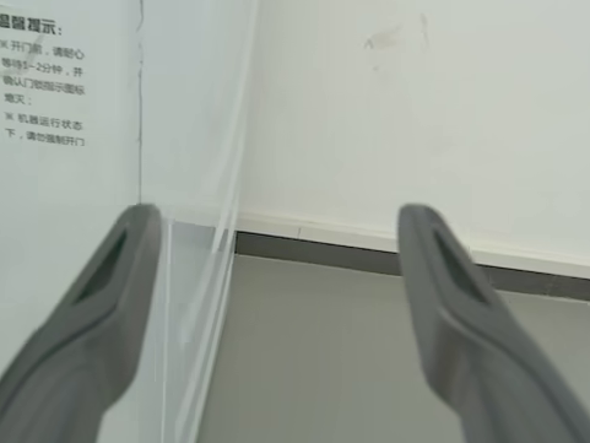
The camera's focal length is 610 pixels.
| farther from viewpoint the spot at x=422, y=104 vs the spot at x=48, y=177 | The spot at x=422, y=104. |
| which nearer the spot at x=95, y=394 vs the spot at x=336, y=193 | The spot at x=95, y=394. |
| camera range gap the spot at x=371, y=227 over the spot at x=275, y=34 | 0.137 m. |
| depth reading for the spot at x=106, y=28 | 0.200 m. |
